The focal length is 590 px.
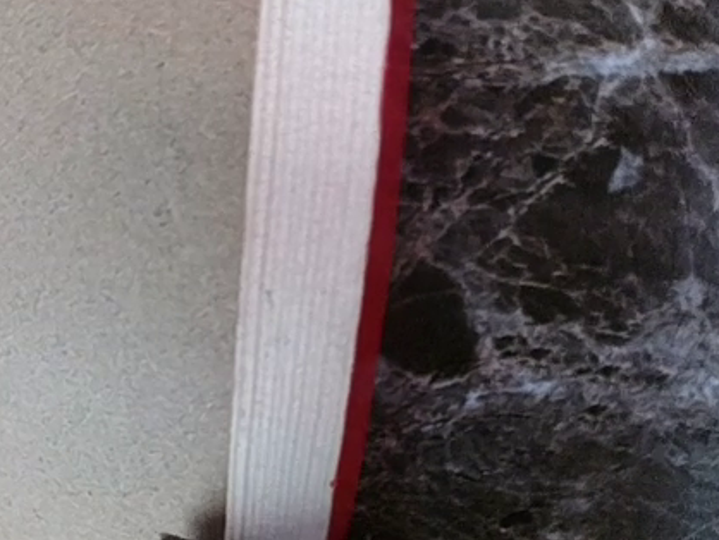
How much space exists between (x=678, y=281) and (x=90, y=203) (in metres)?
0.095

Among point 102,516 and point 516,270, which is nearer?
point 516,270

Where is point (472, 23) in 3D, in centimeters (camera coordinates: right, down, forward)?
(1.7, -3.5, 7.9)

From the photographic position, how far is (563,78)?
0.254 feet

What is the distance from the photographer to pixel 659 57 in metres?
0.074

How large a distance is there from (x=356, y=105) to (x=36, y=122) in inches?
2.32

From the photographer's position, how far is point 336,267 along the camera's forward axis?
0.083 meters

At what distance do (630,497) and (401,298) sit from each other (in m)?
0.051

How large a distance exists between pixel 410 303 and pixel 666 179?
0.140ft

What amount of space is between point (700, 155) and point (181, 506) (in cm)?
10.6

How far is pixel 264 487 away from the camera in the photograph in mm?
92

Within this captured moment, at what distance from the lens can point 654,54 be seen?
7.4 centimetres

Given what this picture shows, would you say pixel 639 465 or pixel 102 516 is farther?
pixel 102 516

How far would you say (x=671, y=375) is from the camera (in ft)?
0.267

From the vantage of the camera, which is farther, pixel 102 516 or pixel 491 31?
pixel 102 516

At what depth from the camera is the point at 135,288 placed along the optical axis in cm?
9.4

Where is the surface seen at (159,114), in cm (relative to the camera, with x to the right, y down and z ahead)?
(-3.1, -2.5, 8.7)

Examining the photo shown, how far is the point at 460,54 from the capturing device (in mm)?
80

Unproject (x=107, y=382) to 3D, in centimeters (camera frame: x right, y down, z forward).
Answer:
(-4.6, 2.1, 9.9)

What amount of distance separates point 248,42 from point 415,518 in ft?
0.268

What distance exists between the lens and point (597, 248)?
81mm
